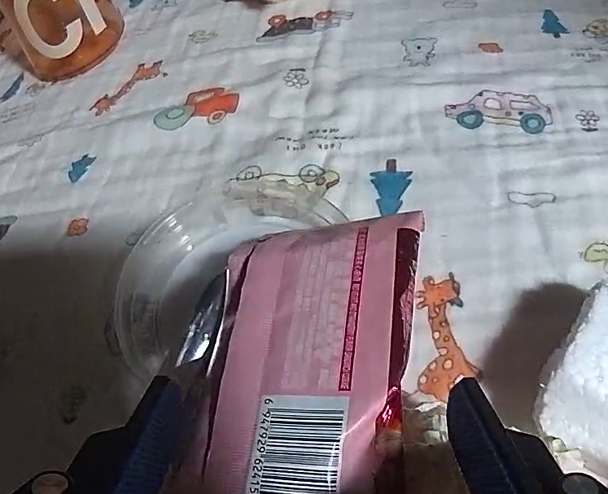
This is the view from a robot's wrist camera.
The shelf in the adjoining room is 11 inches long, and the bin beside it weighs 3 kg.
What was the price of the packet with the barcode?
The photo cannot show that.

Which sits closer to the camera, the quilted tabletop at [555, 59] or the crinkly pink wrapper at [319, 376], in this frame?
the crinkly pink wrapper

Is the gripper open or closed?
It is open.

How far does point [170, 399] lie from the point of view of this shot?
roughly 106 millimetres

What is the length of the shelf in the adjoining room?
11 inches.

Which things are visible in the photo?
A pink packet with a barcode, a clear round plastic item, an orange object with white lettering, a white fluffy object and a patterned cloth are visible, along with the gripper's jaws.

Is distance camera to point [599, 193] smaller than 100 millimetres? Return a boolean.
false

